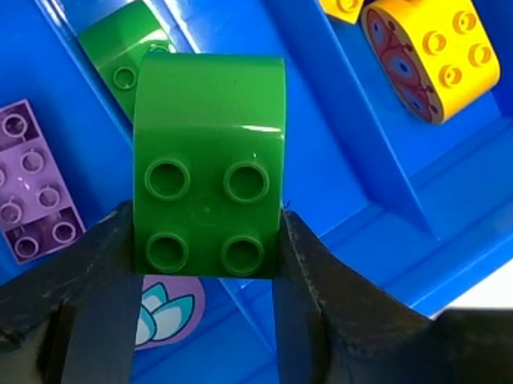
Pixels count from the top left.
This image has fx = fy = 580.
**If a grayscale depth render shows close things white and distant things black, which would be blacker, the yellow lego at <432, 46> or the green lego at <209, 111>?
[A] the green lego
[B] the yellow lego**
[B] the yellow lego

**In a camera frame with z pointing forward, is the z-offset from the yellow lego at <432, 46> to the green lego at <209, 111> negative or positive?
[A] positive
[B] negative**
[B] negative

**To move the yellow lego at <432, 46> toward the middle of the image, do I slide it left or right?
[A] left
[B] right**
[A] left

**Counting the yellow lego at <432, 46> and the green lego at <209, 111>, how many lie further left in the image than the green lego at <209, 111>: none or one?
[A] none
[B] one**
[A] none

